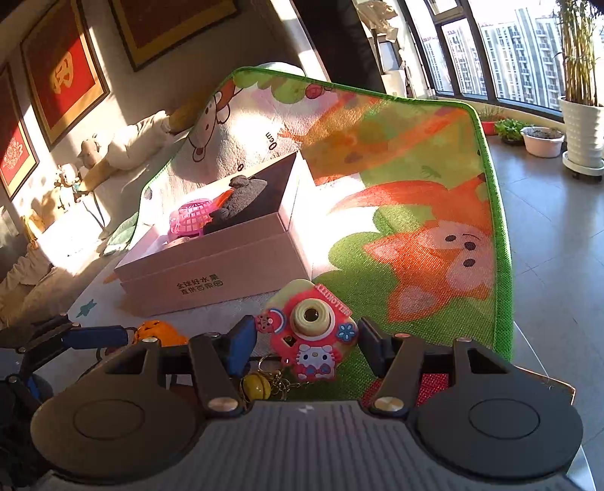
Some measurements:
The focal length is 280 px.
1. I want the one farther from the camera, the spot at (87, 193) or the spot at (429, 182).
the spot at (87, 193)
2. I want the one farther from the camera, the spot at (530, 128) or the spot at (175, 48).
the spot at (530, 128)
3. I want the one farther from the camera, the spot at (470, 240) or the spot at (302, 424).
the spot at (470, 240)
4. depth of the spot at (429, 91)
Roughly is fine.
3021 mm
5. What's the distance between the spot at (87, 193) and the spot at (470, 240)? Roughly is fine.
1920 mm
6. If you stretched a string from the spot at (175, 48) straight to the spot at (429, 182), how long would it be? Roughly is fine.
1596 mm
